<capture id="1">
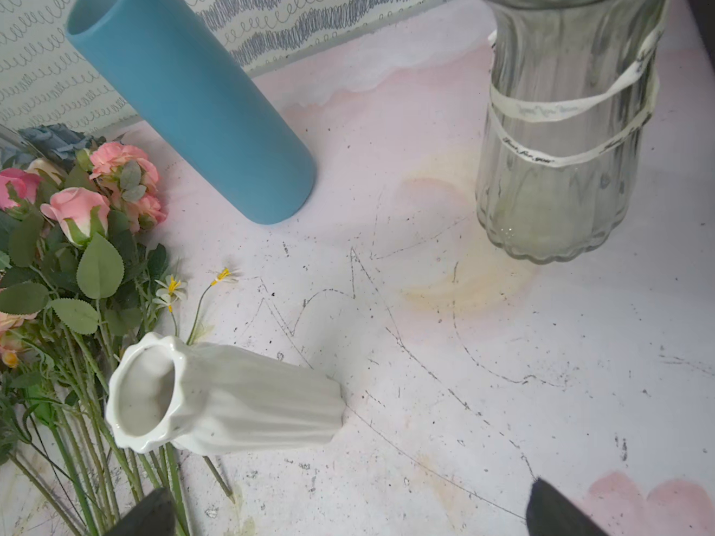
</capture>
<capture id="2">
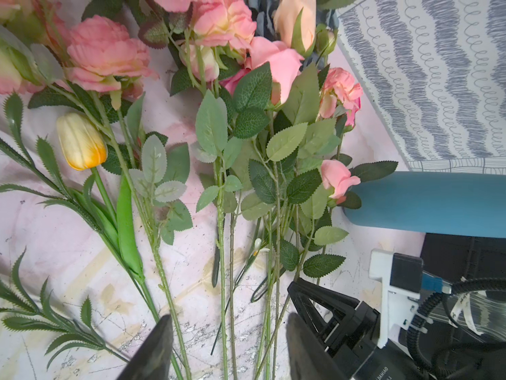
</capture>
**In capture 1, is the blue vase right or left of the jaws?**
left

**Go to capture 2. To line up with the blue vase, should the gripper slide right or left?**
right

